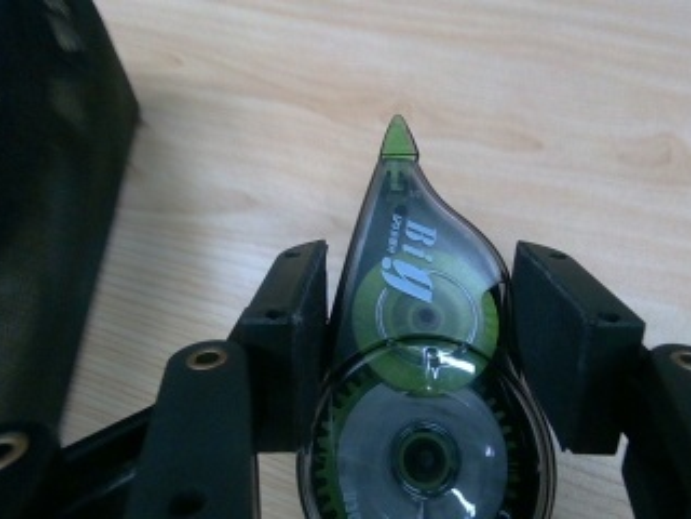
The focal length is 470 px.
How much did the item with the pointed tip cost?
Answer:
Can't tell from the photo.
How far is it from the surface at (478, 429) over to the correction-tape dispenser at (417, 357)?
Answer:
The direct distance between the surface at (478, 429) and the correction-tape dispenser at (417, 357) works out to 0.6 in.
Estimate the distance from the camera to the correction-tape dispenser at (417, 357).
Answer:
The camera sees the correction-tape dispenser at (417, 357) at a depth of 3.2 in.
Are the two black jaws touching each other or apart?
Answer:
Apart.
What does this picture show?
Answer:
A clear and green correction tape dispenser sits between two black gripper jaws above a light wood-grain surface, with a dark object at the left edge.
